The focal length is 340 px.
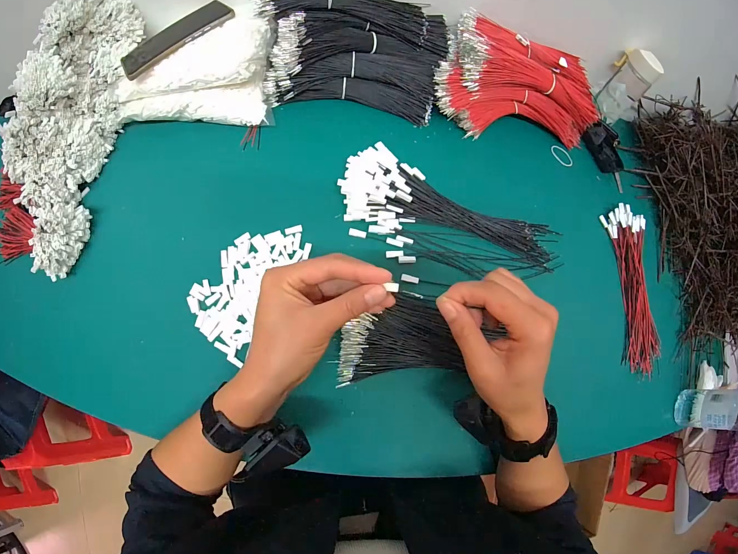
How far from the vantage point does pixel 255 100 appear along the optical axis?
38.6cm

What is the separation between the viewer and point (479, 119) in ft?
1.378

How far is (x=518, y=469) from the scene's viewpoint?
294mm

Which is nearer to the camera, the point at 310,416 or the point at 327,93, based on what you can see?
the point at 310,416

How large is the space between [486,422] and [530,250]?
0.741 feet

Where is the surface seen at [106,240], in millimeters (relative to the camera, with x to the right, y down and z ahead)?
(-351, -48, 358)

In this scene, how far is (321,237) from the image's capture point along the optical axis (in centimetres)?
38.2

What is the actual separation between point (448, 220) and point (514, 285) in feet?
0.593

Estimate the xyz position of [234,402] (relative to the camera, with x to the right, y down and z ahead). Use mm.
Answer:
(-103, 98, 237)

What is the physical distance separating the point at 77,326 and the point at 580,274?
69.4cm

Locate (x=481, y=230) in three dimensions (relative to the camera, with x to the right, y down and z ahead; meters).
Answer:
(0.136, -0.054, 0.391)

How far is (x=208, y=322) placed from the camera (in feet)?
1.130

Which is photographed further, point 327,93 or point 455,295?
point 327,93

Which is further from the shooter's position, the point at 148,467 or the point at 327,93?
the point at 327,93

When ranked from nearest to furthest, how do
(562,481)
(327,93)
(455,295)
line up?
(455,295) → (562,481) → (327,93)

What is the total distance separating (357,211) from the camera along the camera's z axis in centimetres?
38.1

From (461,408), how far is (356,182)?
10.45 inches

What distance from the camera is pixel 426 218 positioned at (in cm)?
39.2

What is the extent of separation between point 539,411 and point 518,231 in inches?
9.30

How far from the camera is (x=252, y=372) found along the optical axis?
0.235 meters

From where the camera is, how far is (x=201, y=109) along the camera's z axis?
37.6 cm

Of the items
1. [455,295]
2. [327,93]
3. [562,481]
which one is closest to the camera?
[455,295]

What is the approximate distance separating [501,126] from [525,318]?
0.360 meters
